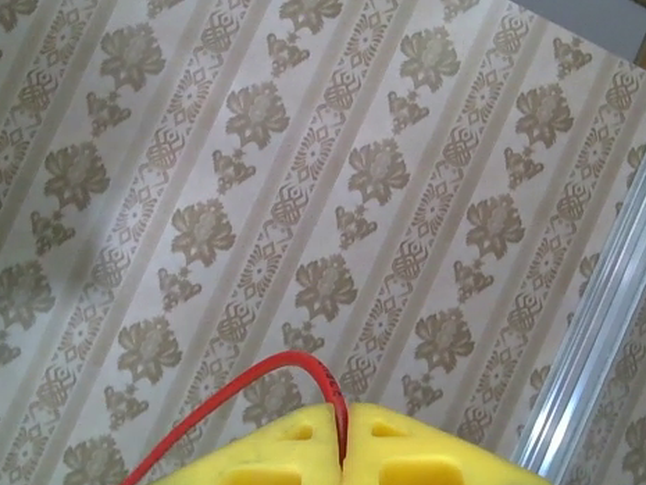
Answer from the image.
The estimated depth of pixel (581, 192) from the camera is 592 mm.
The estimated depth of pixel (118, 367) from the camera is 568 mm.
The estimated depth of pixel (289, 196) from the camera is 572 mm.
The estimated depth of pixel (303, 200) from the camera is 573 mm.
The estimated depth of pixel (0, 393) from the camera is 561 mm.
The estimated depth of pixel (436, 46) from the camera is 575 mm.
